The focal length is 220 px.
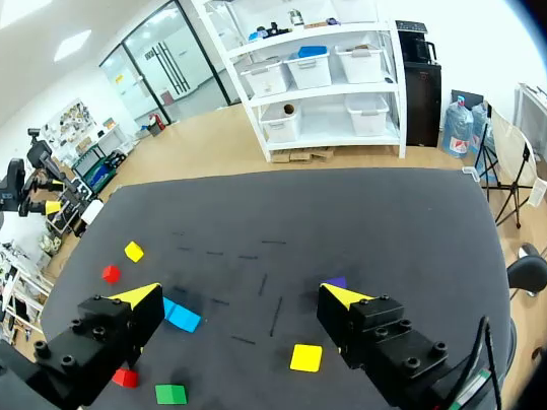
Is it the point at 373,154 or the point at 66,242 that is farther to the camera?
the point at 66,242

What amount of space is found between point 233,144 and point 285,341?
2.223 metres

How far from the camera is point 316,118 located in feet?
5.574

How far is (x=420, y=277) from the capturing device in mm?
229

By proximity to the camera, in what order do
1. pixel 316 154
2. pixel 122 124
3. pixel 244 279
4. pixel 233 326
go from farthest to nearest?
pixel 122 124 → pixel 316 154 → pixel 244 279 → pixel 233 326

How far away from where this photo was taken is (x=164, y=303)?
279 millimetres

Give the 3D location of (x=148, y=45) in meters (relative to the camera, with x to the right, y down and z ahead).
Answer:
(-2.029, -2.829, 2.457)

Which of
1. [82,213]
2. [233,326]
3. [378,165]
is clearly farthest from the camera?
[82,213]

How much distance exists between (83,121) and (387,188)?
4816mm

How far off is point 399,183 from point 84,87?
501.8cm

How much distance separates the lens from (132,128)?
3.774m

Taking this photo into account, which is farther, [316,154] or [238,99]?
[238,99]

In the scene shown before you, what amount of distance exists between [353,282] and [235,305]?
0.169 m

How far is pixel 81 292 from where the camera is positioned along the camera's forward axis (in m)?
0.380

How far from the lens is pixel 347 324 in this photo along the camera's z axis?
7.6cm

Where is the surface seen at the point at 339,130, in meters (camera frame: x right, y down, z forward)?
(0.511, -0.566, 1.517)

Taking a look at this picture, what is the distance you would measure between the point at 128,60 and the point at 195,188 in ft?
13.855

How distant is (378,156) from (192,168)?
1807 millimetres

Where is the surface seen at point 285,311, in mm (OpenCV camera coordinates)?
(19, 140, 260)

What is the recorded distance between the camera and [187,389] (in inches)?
7.80

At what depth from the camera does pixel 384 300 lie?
0.253ft

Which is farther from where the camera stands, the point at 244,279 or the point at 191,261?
the point at 191,261

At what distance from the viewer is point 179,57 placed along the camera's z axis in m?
2.686
